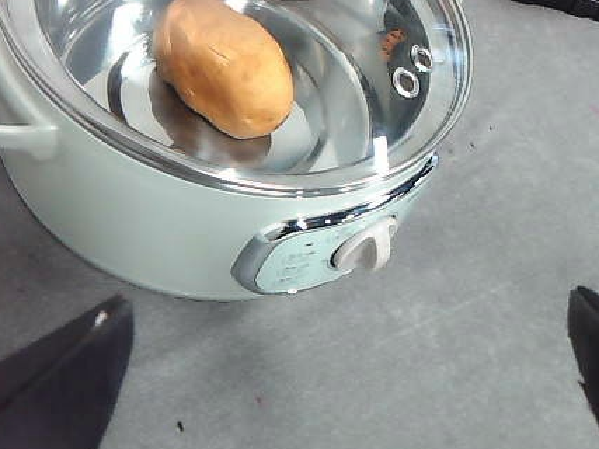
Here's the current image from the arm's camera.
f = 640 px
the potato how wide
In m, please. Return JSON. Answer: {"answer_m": 0.089}
